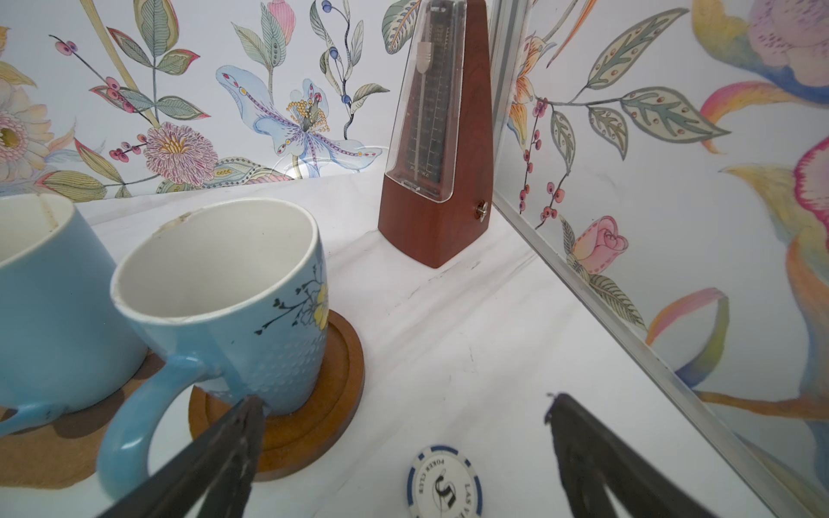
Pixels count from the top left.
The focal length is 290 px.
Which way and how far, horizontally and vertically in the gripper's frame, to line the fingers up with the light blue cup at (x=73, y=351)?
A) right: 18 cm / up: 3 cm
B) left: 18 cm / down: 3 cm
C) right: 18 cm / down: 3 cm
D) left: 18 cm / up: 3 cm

B

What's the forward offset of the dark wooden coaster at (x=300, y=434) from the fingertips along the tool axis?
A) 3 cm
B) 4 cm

B

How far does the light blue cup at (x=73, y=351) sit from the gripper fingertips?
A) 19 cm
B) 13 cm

A

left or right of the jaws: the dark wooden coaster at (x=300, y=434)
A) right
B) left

B

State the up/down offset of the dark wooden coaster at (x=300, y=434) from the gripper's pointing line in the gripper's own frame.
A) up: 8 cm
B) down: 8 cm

B

